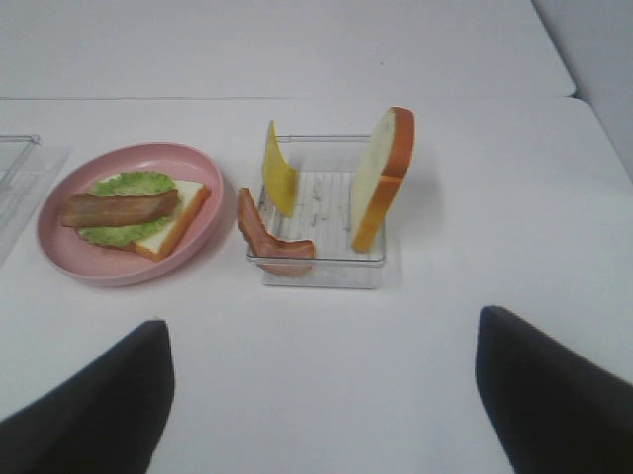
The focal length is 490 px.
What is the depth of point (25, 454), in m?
0.067
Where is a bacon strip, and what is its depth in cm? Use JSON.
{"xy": [84, 209], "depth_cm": 54.2}
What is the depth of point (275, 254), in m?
0.493
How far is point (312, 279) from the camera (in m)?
0.487
